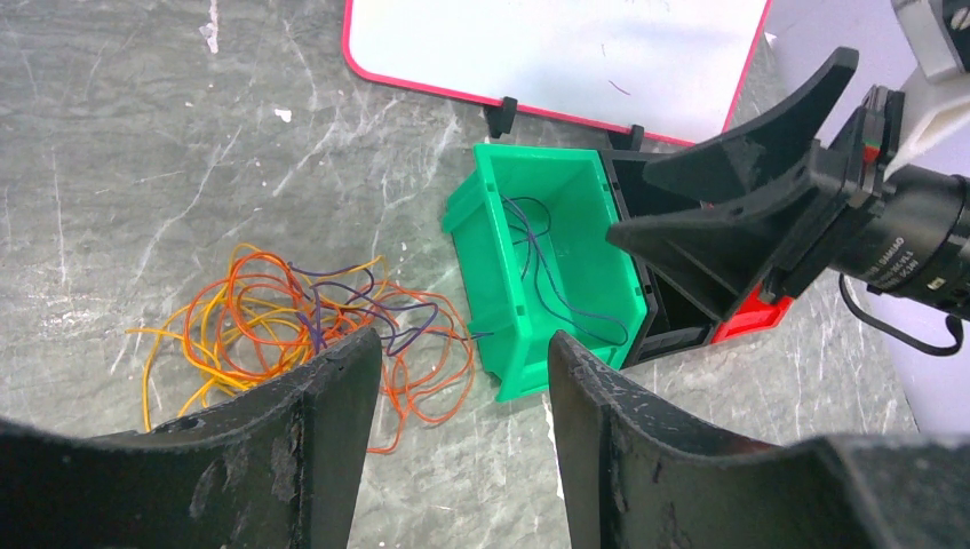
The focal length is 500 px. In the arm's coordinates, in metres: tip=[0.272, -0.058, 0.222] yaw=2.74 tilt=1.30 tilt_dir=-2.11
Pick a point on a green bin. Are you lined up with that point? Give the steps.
Green bin: at (557, 176)
Where the gripper would land if it went straight down: (327, 410)
Error right in the image ~ 0.154 m
Error up in the image ~ 0.197 m
Image right, in the arm's axes = (cos(yaw), sin(yaw)) = (cos(2.74), sin(2.74)) = (-0.920, 0.391)
Image up, in the arm's axes = (-sin(yaw), cos(yaw)) = (-0.391, -0.920)
Move = error right * image right + error up * image up = 0.154 * (-0.920, 0.391) + 0.197 * (-0.391, -0.920) = (-0.219, -0.121) m
New position = tip + move = (0.272, -0.058) + (-0.219, -0.121) = (0.053, -0.179) m
Distance to move = sqrt((-0.219)**2 + (-0.121)**2) = 0.250 m
Lined up (within 0.02 m)? 0.250 >= 0.02, so no
